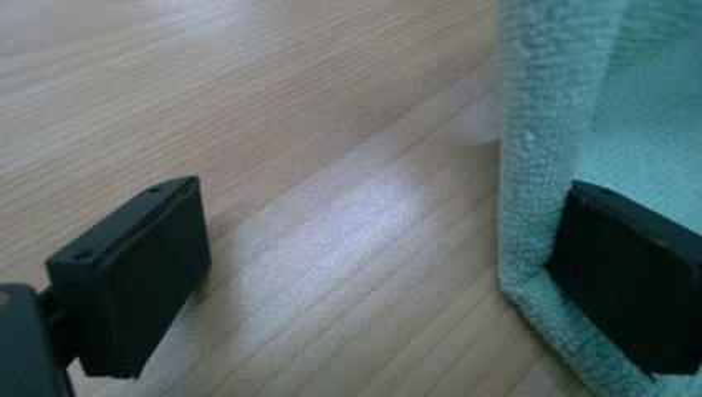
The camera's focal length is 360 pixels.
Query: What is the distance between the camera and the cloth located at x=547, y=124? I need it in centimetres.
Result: roughly 6.8 cm
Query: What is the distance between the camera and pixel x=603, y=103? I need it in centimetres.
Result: roughly 10.9 cm
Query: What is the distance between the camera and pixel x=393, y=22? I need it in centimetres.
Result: roughly 13.5 cm
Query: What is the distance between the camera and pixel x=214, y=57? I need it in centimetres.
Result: roughly 12.5 cm
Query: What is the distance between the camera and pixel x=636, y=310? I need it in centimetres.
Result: roughly 6.3 cm
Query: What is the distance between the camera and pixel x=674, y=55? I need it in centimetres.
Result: roughly 11.2 cm
